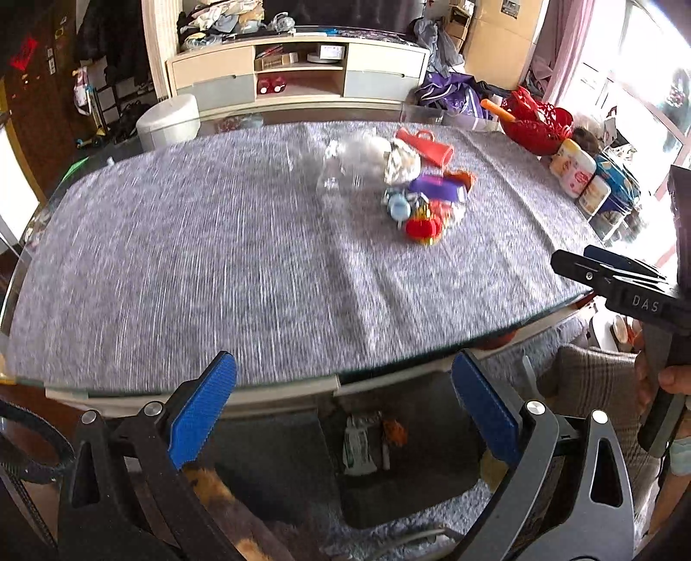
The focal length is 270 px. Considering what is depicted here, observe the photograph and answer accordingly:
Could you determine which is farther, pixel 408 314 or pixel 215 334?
pixel 408 314

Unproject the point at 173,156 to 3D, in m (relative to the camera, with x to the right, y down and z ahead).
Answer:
(-0.280, -0.196, 0.330)

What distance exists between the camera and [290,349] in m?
0.194

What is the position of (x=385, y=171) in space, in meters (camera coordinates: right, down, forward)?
(0.042, -0.115, 0.268)

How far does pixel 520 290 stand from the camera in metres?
0.247

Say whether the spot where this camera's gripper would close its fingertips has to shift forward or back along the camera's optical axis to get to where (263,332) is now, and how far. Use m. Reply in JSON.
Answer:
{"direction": "forward", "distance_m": 0.068}

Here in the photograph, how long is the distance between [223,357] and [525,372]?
77.0 cm

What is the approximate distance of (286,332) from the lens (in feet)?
0.661

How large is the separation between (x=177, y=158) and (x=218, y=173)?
110mm

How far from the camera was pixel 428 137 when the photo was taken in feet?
1.173

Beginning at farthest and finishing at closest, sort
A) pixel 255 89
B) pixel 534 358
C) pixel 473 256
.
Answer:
pixel 255 89 → pixel 534 358 → pixel 473 256

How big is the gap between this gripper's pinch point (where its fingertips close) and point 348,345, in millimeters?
72

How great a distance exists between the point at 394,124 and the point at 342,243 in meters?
0.321

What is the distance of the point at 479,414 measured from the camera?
78 mm

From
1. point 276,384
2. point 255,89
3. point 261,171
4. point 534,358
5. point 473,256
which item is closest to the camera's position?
point 276,384

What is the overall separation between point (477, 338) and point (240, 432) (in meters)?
0.498

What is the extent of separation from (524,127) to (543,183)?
15.3 cm

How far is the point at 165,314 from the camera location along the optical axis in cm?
19.5

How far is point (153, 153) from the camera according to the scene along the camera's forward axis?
0.337 metres

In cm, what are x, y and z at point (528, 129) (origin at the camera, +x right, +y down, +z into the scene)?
(41.3, -33.6, 42.8)

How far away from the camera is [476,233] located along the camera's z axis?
0.288m

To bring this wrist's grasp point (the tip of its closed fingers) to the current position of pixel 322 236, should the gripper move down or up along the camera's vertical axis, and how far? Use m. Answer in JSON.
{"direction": "up", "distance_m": 0.075}

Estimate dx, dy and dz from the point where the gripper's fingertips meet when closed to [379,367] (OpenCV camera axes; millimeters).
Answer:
(25, 34, 66)

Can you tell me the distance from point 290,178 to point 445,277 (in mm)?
214

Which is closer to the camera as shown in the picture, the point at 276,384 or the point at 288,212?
the point at 276,384

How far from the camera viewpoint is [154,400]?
0.157 metres

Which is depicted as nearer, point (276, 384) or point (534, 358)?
point (276, 384)
